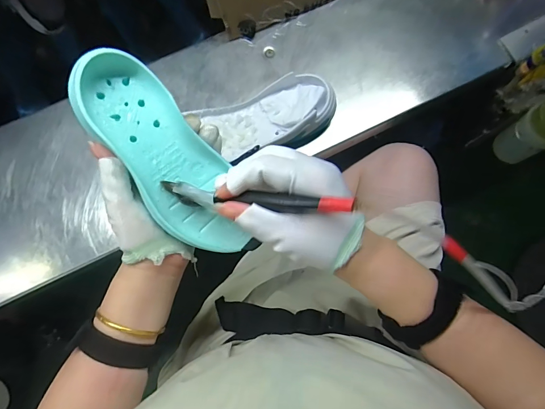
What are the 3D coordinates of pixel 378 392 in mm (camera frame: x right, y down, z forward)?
(63, 112, 196)

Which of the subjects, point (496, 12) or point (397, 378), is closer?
point (397, 378)

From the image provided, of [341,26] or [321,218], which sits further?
[341,26]

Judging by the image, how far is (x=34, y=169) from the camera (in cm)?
49.0

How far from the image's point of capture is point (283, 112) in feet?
1.535

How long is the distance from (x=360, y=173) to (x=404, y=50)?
7.75 inches

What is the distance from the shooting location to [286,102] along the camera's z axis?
46.7 cm

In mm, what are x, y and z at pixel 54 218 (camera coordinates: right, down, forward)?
(-298, 19, 480)

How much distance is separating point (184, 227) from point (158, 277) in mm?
50

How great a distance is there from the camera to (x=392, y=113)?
1.604 ft

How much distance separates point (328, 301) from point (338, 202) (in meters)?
0.175

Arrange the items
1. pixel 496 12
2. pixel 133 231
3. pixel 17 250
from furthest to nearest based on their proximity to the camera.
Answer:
pixel 496 12
pixel 17 250
pixel 133 231

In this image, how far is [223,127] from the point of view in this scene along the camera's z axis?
47.7 cm

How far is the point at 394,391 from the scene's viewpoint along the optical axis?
0.195 metres

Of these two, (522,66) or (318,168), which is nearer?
(318,168)

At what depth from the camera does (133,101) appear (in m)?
0.289

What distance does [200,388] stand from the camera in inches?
8.93

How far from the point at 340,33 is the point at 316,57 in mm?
54

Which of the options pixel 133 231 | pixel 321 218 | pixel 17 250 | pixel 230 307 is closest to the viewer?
pixel 321 218

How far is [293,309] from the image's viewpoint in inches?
13.88

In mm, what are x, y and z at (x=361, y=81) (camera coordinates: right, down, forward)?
(132, -181, 496)

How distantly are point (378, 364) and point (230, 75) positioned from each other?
43.4cm

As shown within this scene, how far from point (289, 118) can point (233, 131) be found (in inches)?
3.16
